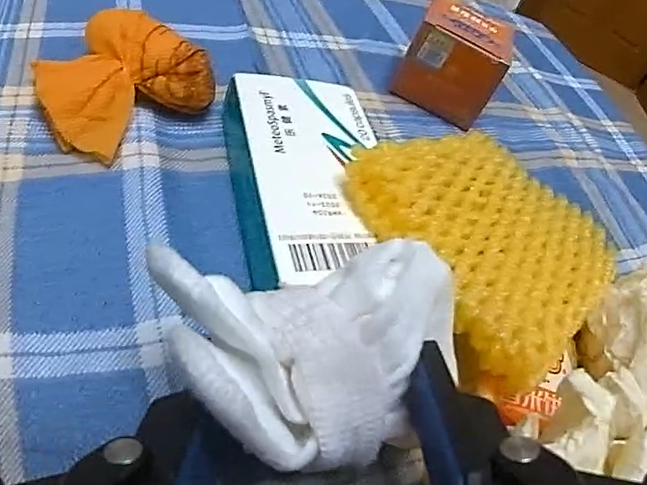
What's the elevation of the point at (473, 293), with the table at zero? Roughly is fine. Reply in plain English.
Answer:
Measured up from the table, the point at (473, 293) is at 36 mm.
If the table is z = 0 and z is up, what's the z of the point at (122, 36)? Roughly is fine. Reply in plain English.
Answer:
Measured up from the table, the point at (122, 36) is at 21 mm.
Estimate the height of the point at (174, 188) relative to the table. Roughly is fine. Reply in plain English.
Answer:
The point at (174, 188) is 0 mm above the table.
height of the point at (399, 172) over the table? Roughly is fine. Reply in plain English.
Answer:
Measured up from the table, the point at (399, 172) is at 35 mm.
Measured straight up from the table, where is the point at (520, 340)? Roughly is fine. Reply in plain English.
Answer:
Relative to the table, the height of the point at (520, 340) is 37 mm.
